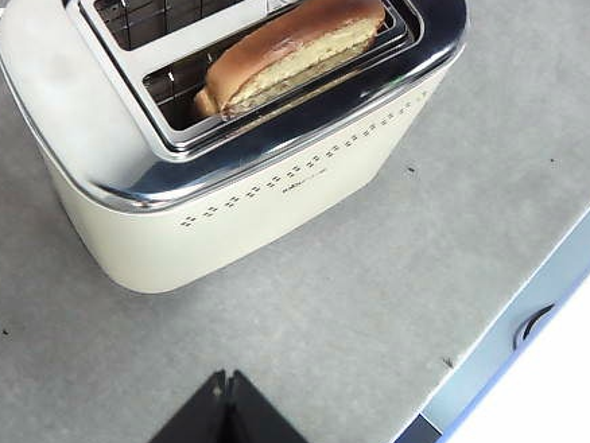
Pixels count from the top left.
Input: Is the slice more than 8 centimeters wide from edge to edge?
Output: Nope
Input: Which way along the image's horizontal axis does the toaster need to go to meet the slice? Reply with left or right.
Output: Right
